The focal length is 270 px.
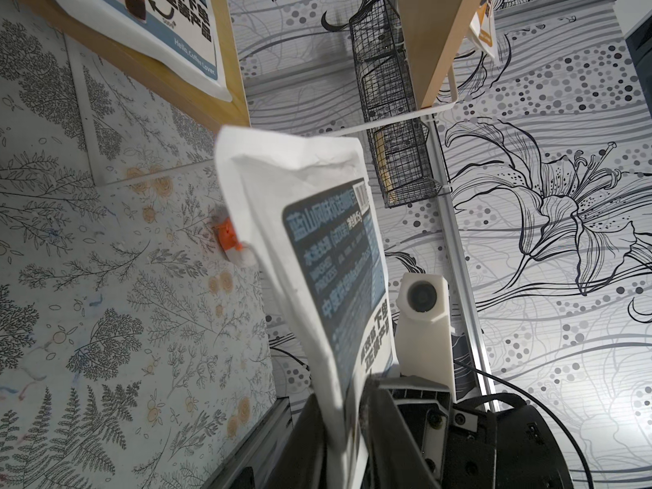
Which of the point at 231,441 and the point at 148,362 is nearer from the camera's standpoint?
the point at 148,362

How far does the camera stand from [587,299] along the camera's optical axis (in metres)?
0.57

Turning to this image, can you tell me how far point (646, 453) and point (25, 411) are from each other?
0.97 meters

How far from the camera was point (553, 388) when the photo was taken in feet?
1.86

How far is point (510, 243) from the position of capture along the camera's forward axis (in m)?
0.61

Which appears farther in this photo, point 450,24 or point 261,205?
point 450,24

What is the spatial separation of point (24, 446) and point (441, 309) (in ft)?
1.00

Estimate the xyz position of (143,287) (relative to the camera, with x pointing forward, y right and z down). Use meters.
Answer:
(0.327, -0.205, 0.046)

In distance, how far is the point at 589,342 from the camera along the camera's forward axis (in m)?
0.56

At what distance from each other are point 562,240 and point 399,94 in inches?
19.19

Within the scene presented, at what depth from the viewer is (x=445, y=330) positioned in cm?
19.3

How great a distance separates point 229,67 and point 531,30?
79.7cm

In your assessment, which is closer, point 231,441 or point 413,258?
point 231,441

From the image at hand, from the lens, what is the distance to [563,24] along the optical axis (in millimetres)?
634

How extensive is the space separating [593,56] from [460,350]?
0.72 m

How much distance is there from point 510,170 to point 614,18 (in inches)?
16.38

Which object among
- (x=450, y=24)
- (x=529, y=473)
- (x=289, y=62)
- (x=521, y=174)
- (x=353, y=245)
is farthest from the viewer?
(x=289, y=62)

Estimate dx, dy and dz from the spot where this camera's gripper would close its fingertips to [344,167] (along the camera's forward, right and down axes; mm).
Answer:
(12, 1, -79)

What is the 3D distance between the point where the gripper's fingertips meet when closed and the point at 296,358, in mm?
623

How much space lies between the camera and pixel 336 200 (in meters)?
0.10

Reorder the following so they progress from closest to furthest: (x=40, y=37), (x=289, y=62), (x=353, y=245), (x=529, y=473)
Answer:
(x=353, y=245)
(x=529, y=473)
(x=40, y=37)
(x=289, y=62)

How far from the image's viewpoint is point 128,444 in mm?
277

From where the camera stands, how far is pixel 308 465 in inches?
2.43

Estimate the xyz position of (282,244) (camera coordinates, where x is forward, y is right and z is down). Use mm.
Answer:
(67, -10, 0)

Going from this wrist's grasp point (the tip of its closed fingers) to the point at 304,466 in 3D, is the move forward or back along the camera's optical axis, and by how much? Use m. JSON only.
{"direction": "back", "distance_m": 0.033}

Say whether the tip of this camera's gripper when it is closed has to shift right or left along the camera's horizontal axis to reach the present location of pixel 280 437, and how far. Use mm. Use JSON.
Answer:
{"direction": "left", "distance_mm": 18}

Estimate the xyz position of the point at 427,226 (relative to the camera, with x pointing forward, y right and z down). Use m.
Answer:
(0.659, 0.250, -0.041)
